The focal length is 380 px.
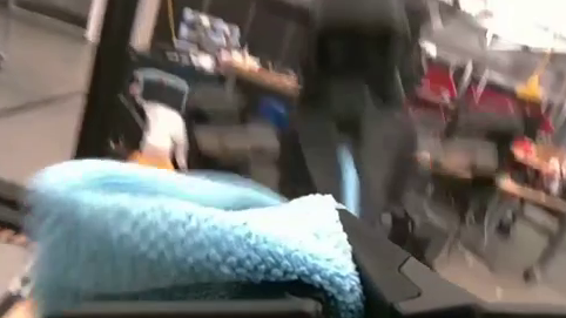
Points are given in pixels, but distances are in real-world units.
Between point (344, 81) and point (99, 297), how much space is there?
0.554 ft

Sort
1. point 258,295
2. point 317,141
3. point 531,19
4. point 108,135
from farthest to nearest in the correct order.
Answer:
point 531,19 → point 108,135 → point 317,141 → point 258,295

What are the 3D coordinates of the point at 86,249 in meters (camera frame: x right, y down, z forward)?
(-0.040, 0.019, 0.079)

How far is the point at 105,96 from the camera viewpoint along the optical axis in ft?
1.61

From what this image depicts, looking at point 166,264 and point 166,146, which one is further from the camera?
point 166,146

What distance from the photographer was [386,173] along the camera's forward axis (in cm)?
19.1

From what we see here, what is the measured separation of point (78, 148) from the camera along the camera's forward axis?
512 millimetres

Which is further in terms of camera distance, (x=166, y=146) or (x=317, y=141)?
(x=166, y=146)

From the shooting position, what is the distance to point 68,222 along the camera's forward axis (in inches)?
3.22

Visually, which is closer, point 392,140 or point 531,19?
point 392,140

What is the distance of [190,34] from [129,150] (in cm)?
209.0

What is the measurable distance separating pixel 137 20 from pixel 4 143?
2.54m

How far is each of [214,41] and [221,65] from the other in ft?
0.52

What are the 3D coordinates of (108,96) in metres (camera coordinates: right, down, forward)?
(-0.224, -0.080, 0.491)

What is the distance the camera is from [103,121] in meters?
0.50

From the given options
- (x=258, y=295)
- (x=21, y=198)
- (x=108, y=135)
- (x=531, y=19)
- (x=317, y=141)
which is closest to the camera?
(x=258, y=295)

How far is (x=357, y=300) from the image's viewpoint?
6.9cm

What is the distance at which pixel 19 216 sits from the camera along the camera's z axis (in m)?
0.55

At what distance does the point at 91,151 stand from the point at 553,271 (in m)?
4.05

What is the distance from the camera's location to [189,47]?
8.001 ft

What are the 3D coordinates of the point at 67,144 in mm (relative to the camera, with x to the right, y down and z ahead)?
(-1508, -99, 2679)

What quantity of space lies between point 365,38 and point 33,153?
2.78m

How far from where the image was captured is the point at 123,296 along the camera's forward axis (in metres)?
0.07
